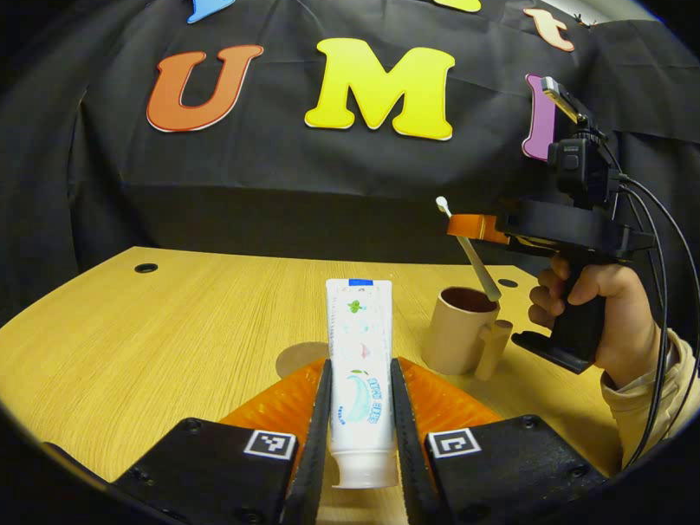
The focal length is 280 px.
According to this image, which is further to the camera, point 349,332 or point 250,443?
point 349,332

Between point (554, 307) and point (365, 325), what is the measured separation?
149 millimetres

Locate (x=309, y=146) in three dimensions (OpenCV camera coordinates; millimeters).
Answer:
(-89, -280, 542)

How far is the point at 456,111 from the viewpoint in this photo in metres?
0.541

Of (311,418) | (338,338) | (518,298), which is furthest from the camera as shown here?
(518,298)

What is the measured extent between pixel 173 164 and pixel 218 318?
1.385 ft

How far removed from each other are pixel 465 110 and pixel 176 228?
0.767 metres

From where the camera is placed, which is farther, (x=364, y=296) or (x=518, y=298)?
(x=518, y=298)

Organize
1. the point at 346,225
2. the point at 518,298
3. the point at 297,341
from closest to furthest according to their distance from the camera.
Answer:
the point at 297,341 < the point at 518,298 < the point at 346,225

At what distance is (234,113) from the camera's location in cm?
48.9

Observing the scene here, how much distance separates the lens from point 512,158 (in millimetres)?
576

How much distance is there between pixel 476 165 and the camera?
59.0 cm

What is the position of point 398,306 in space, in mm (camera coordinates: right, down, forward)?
(80, 82, 445)

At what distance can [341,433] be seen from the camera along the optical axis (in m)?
0.104

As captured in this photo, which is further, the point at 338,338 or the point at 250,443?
the point at 338,338

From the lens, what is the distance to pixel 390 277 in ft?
1.859

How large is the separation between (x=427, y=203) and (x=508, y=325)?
44.3 centimetres

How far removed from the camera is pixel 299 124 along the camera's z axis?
524mm

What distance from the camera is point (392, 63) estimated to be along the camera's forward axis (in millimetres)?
490

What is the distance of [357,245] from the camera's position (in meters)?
0.632

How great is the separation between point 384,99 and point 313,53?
8.73 inches

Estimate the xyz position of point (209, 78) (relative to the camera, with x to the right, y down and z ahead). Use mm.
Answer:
(-339, -478, 445)

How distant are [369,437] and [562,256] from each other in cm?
18.7
